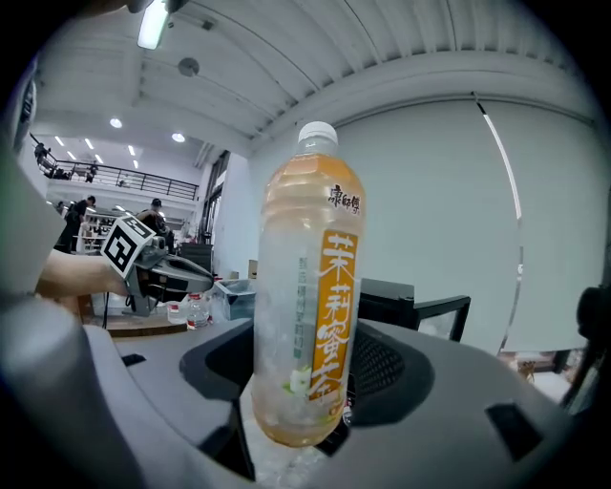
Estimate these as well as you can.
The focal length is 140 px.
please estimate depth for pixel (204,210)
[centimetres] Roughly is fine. 480 centimetres.
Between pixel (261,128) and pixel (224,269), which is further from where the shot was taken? Pixel (224,269).
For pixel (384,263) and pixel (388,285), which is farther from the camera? Pixel (384,263).
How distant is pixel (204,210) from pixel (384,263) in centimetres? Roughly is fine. 606 centimetres.
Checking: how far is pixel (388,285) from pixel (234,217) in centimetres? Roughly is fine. 227 centimetres.
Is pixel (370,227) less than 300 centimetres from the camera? Yep.
